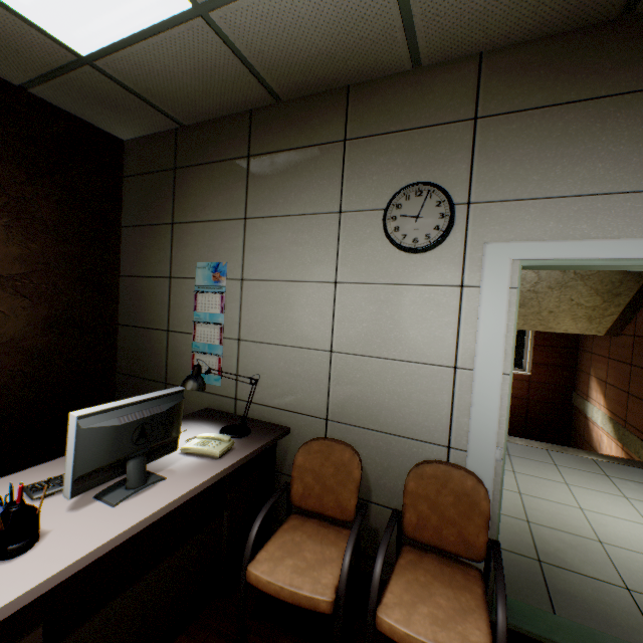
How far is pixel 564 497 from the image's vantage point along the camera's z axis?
10.6 ft

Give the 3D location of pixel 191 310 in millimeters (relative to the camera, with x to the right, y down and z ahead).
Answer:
(-1145, -93, 2830)

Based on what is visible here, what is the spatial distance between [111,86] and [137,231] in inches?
45.7

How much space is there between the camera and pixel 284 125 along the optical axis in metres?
2.41

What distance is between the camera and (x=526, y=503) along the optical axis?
3094mm

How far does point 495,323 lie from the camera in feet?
6.00

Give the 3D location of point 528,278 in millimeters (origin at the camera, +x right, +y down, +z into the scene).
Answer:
(3567, -734, 5527)

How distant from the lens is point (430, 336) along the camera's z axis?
2.00 m

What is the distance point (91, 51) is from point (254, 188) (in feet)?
4.07

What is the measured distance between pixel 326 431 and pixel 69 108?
3.34 m

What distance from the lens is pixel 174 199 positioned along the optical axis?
290 centimetres

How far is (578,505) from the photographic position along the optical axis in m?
3.11

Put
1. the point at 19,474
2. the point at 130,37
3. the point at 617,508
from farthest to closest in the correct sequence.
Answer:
the point at 617,508, the point at 130,37, the point at 19,474

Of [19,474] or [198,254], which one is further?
[198,254]

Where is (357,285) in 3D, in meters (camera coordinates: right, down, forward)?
(0.24, -0.24, 2.19)

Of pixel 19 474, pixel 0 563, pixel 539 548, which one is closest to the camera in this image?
pixel 0 563

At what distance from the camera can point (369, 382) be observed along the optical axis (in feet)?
7.10

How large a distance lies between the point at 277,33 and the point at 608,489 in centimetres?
505

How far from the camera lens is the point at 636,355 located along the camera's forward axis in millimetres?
5414

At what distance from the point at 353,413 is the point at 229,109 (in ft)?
8.29

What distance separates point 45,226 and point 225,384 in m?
1.96

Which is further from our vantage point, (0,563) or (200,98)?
(200,98)

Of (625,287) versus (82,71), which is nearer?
(82,71)
